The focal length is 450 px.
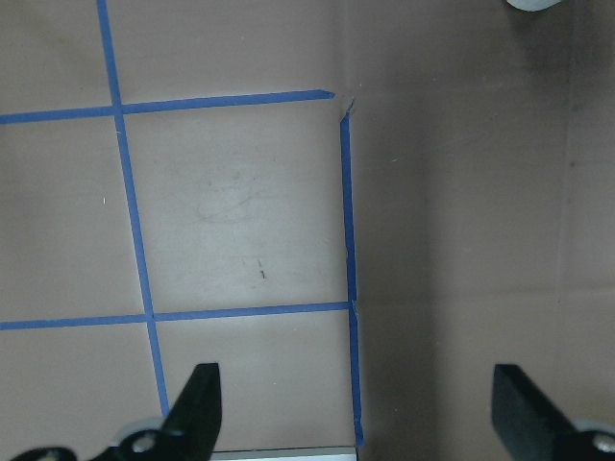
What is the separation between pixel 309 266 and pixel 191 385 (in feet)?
1.264

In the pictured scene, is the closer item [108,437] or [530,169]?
[530,169]

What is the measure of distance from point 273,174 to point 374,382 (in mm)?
282

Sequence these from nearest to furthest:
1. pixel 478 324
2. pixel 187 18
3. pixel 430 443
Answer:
pixel 187 18, pixel 478 324, pixel 430 443

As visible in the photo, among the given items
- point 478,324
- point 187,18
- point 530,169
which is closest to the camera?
point 187,18

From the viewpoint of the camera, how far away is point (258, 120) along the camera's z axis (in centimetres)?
47.8

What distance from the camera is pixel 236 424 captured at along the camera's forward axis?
56.2 cm

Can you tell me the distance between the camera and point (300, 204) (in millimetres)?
498

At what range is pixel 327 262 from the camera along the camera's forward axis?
513 mm

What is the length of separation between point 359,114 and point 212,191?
7.14 inches

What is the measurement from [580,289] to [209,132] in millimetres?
460

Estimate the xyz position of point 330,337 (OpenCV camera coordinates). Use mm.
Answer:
(24, 127, 534)

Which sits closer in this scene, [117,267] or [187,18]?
[187,18]

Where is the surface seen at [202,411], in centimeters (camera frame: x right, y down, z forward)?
(-3.0, 5.1, 12.6)

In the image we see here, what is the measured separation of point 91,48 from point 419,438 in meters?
0.591

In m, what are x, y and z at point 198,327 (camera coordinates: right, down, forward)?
(-0.134, 0.113, 0.533)

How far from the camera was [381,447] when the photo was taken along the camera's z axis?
568mm

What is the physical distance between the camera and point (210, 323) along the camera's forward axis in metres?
0.532

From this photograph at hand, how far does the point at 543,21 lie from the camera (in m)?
0.453

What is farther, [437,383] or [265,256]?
[437,383]

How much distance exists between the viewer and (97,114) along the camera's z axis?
1.568 feet

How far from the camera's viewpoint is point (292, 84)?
0.469m

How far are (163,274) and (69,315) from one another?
0.128 meters
